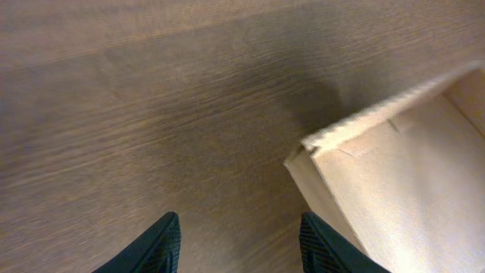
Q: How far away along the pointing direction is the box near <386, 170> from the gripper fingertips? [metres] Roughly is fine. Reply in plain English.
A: The remaining forward travel before the fingers are even with the box near <386, 170> is 0.10 m.
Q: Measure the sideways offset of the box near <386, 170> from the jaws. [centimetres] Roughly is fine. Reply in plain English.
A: The sideways correction needed to align the end effector with the box near <386, 170> is 12 cm right.
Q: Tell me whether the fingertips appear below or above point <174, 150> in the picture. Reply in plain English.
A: In the picture, the fingertips are below point <174, 150>.
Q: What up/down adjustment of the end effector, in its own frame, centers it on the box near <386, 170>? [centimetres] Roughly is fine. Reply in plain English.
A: The TCP, moving up or down in gripper coordinates to center on the box near <386, 170>, needs to go 4 cm down.
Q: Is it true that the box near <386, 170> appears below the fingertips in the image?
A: No.
